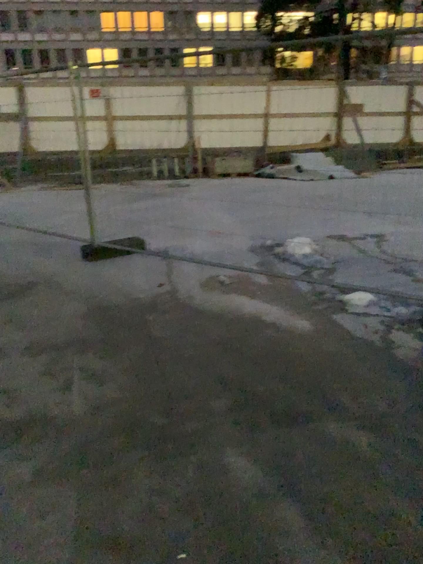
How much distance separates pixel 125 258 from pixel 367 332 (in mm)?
2669

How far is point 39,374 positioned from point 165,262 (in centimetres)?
219

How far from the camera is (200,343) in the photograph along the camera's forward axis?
316 centimetres

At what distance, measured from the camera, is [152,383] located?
2.70m

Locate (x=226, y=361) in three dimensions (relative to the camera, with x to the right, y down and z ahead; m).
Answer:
(0.10, 0.54, 2.93)

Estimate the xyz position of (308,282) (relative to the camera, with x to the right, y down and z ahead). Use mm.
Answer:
(864, 55, 4113)

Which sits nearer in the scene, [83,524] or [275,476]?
[83,524]

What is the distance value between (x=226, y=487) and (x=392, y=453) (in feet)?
2.54

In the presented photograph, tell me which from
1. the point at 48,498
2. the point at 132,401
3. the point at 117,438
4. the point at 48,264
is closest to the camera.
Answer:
the point at 48,498

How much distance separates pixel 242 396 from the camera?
2.57 meters

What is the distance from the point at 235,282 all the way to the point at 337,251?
4.25 feet

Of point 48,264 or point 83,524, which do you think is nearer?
point 83,524

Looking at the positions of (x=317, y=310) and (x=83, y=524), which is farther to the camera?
(x=317, y=310)

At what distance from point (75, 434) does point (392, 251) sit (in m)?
3.73

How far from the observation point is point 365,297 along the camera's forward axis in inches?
149

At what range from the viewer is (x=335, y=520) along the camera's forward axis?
1784 mm

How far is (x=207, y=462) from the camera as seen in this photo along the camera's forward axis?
6.87 feet

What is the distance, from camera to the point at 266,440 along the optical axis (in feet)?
7.31

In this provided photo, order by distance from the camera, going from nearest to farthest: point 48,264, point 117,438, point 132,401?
point 117,438 → point 132,401 → point 48,264

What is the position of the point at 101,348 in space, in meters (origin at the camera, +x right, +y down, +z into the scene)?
(-0.73, 0.48, 3.12)

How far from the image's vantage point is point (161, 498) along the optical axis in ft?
6.25

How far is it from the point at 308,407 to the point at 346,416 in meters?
0.19

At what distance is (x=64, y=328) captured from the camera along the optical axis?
3.43 meters
